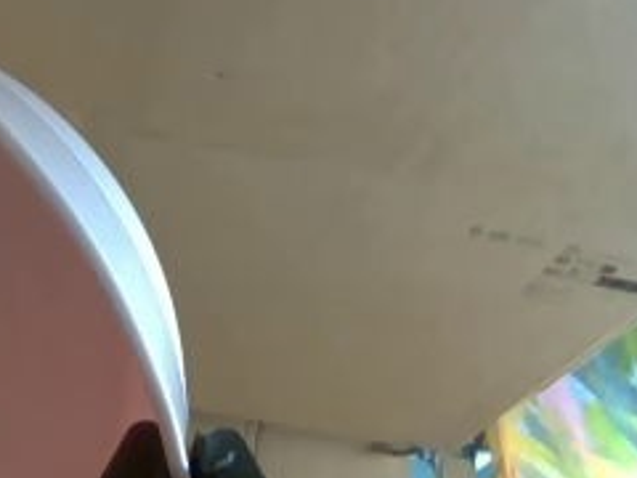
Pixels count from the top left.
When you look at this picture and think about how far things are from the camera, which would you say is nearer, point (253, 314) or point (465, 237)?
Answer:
point (465, 237)
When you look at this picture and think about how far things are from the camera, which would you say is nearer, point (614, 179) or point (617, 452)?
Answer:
point (614, 179)
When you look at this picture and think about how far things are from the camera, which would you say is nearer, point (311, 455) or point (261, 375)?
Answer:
point (261, 375)
